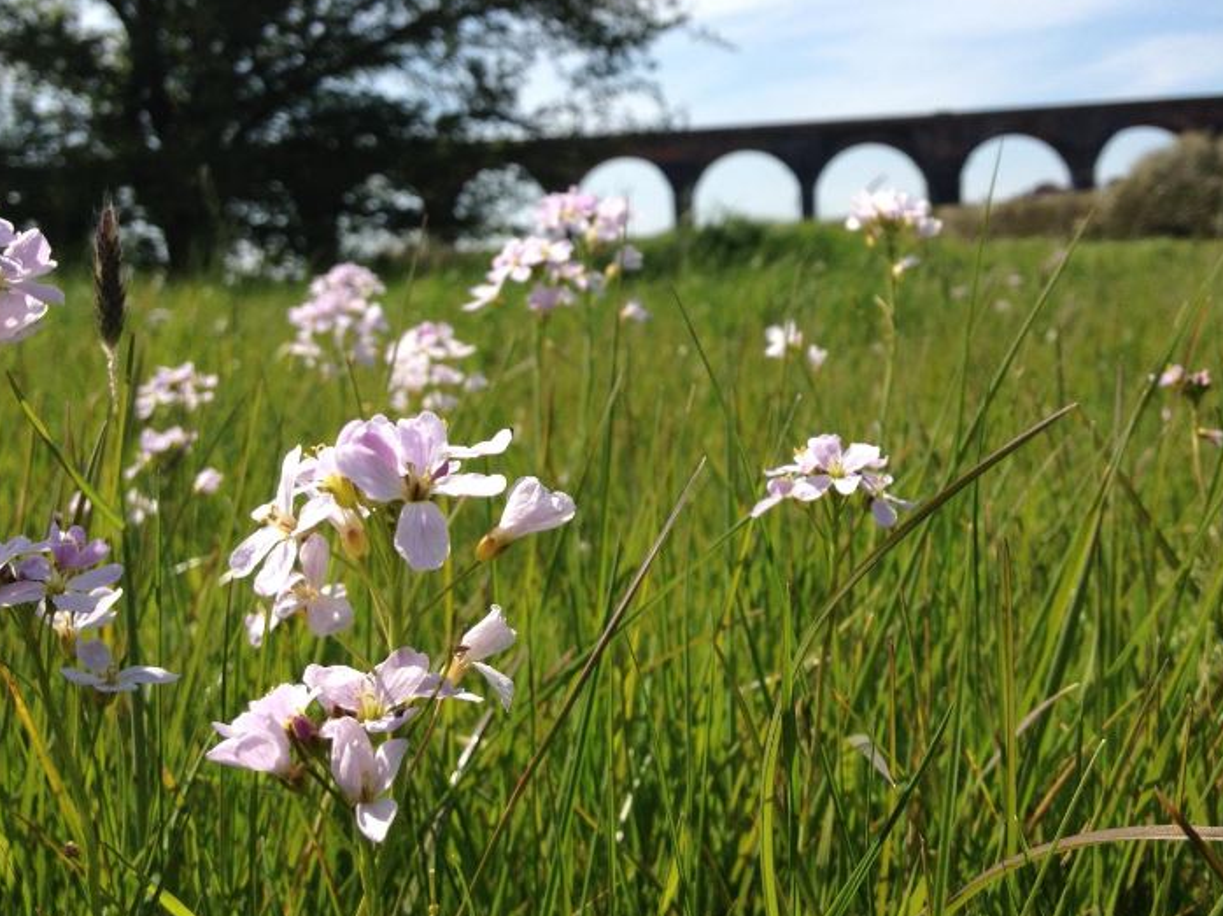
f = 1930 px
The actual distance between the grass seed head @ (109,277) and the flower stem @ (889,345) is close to twelve inches.
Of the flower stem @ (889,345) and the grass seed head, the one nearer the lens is the grass seed head.
